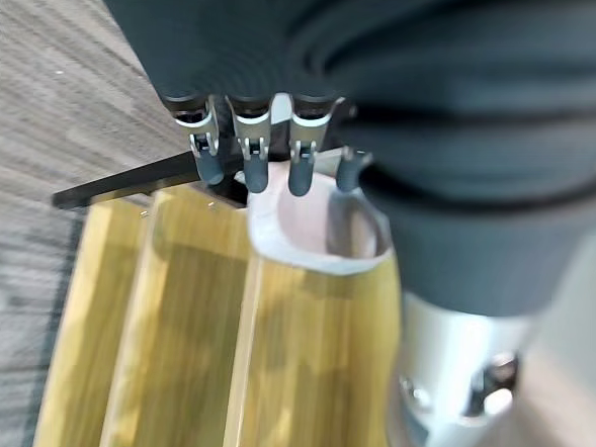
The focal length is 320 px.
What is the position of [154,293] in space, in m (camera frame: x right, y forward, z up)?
(-0.163, 0.354, -0.080)

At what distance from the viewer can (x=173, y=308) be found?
372 mm

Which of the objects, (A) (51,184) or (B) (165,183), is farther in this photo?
(A) (51,184)

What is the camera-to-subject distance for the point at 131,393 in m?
0.33

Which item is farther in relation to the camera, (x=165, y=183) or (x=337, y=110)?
(x=165, y=183)

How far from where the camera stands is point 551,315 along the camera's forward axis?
0.30 meters

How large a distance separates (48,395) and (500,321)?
0.55 m

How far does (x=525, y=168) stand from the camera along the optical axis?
0.05 metres

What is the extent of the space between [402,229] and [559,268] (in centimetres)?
3.3

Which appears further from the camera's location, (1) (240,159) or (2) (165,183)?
(2) (165,183)

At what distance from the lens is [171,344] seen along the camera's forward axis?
36.7cm

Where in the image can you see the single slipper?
(318, 225)

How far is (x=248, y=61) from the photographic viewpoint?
72 millimetres

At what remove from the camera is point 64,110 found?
0.51 meters

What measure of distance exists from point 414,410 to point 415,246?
0.08 metres

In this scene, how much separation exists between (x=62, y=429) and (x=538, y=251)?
0.58m

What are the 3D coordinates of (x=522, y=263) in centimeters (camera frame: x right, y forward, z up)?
(4.5, 6.3, -0.8)

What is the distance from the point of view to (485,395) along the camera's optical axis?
0.12m
